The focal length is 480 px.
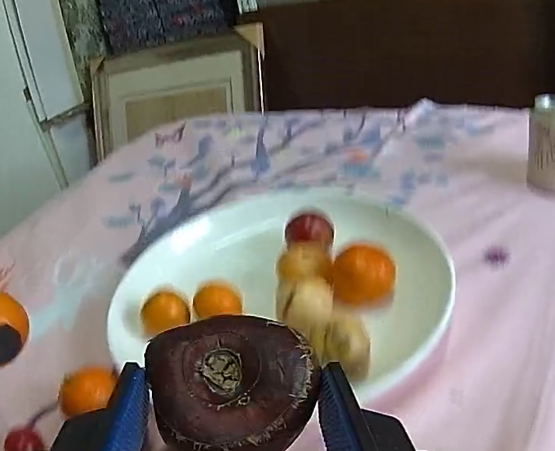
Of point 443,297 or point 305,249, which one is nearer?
point 443,297

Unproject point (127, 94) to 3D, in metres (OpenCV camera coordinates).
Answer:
(-0.496, -0.445, 1.509)

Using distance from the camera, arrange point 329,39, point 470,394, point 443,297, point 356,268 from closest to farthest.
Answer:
point 470,394 → point 443,297 → point 356,268 → point 329,39

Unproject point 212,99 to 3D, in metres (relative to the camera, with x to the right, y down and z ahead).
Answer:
(-0.190, -0.381, 1.398)

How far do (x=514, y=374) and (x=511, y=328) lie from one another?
43 mm

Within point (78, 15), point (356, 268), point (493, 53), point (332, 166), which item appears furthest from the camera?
point (78, 15)

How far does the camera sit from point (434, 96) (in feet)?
3.934

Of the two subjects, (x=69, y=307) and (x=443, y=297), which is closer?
(x=443, y=297)

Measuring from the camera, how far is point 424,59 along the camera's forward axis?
116.9 cm

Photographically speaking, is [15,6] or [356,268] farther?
[15,6]

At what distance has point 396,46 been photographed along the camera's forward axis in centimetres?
118.8

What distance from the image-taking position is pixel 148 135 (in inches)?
32.55

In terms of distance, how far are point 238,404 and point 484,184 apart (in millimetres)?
455

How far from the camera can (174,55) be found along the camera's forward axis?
141.8 centimetres

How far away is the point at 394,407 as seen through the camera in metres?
0.269

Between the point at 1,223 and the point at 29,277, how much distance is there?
108.8 cm

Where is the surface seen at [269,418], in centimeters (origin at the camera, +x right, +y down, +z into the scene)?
(-0.1, 4.5, 10.5)

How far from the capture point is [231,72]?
1350 millimetres

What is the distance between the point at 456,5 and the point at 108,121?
117.6 centimetres

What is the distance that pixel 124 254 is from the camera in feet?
1.584

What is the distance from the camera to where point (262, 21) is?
130.9 centimetres

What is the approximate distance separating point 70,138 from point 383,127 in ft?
4.273

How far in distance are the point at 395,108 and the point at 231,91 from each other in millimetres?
476
